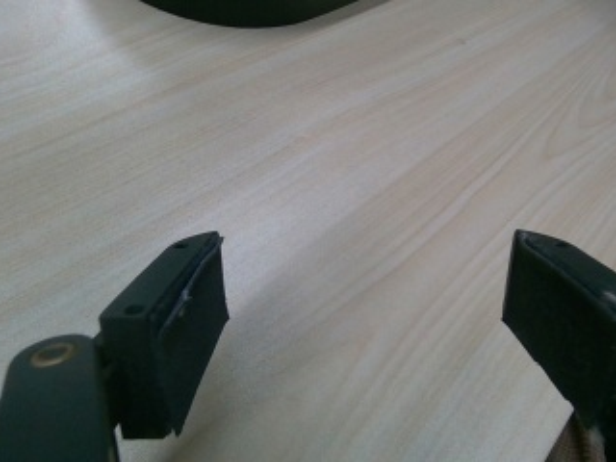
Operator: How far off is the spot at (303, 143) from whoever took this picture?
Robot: About 17.3 cm.
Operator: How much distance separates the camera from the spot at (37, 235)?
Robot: I'd estimate 13.3 cm.
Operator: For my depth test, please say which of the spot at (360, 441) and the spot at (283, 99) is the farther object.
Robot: I'd go with the spot at (283, 99).
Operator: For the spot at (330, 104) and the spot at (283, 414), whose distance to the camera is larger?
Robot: The spot at (330, 104), it's more distant.
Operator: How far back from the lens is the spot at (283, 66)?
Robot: It's roughly 19.0 cm from the lens.
